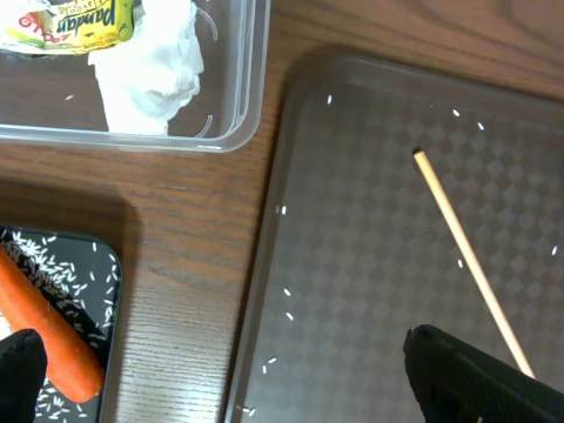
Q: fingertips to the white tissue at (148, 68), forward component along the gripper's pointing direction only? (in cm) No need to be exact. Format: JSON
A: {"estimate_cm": 19}
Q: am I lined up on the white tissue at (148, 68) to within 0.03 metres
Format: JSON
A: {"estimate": false}
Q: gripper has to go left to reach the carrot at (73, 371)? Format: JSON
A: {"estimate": true}
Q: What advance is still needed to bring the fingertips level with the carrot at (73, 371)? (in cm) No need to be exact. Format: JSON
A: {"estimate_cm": 10}
